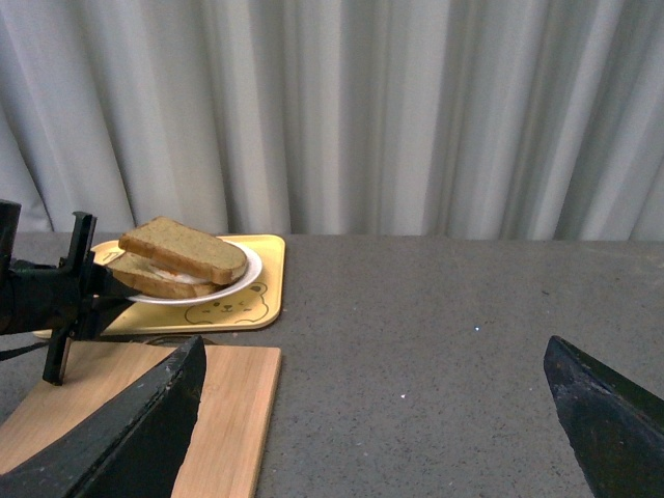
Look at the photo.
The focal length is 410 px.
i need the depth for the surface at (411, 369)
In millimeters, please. 450 millimeters
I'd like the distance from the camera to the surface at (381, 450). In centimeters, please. 36.5 centimeters
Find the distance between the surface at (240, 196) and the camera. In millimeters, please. 714 millimeters
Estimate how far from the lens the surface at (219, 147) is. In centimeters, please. 68.5 centimeters
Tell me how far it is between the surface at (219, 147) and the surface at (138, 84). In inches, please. 5.8 inches
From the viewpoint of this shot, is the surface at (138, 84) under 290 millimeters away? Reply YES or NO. NO
